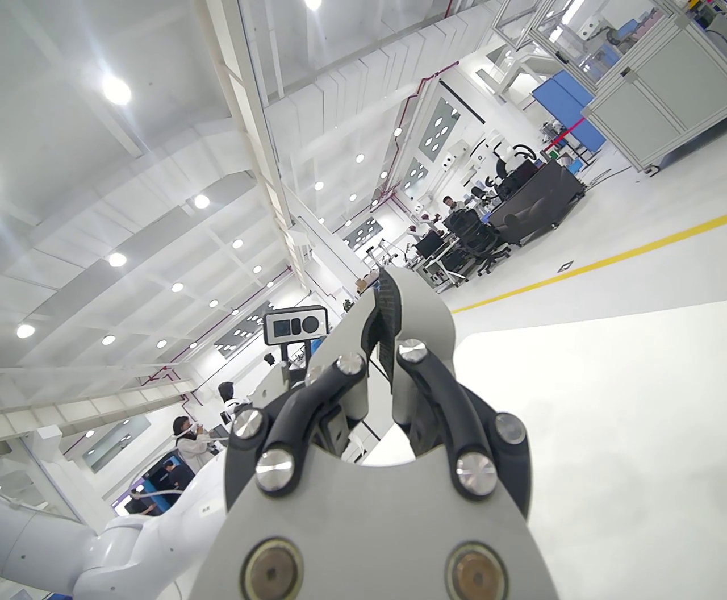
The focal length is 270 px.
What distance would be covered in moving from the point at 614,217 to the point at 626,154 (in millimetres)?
580

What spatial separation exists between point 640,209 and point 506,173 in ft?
6.44

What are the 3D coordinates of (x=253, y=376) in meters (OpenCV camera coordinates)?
(-2.554, 2.106, 6.028)

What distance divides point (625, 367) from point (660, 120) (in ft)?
9.58

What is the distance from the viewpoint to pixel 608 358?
290mm

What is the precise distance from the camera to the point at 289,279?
6.70 m

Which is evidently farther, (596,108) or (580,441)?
(596,108)

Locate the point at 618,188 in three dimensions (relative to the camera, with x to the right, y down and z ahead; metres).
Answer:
(2.600, -0.973, 2.689)

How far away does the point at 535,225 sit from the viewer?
3557 mm

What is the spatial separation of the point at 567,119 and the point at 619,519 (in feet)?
23.61

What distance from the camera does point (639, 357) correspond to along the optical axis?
25.7cm

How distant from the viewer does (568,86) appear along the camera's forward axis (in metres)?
5.36

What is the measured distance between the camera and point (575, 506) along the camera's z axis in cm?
19.6

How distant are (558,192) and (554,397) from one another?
408.0 cm

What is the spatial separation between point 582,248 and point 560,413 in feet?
8.77

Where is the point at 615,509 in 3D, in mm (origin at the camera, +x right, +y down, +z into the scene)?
(175, 160, 171)

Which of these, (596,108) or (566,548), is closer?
(566,548)

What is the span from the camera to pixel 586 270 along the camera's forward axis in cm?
196.7

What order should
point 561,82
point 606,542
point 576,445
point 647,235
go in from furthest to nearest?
point 561,82 → point 647,235 → point 576,445 → point 606,542

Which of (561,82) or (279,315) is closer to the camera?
(279,315)

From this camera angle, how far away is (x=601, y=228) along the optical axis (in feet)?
7.58

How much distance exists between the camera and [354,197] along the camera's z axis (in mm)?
6423

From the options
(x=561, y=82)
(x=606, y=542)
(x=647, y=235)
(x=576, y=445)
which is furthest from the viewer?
(x=561, y=82)
